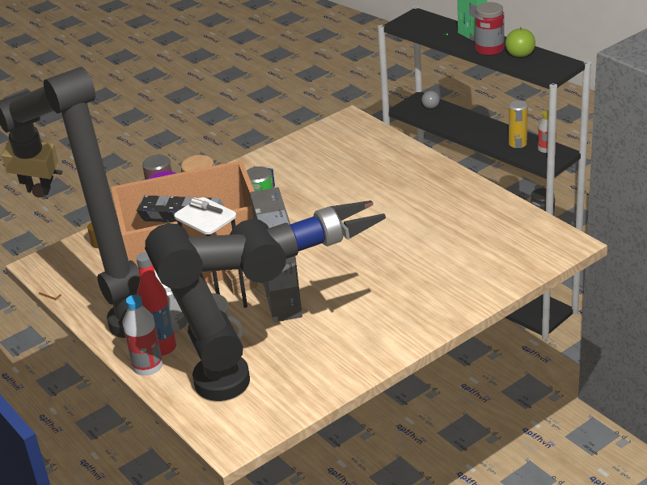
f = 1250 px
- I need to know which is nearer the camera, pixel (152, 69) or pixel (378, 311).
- The nearer one is pixel (378, 311).
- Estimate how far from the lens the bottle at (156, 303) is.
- Somewhere near 2.50 meters.
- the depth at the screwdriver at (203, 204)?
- Looks like 2.54 meters.
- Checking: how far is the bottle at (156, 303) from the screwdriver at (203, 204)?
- About 0.22 meters apart.
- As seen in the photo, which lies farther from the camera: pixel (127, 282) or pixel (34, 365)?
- My answer is pixel (34, 365).
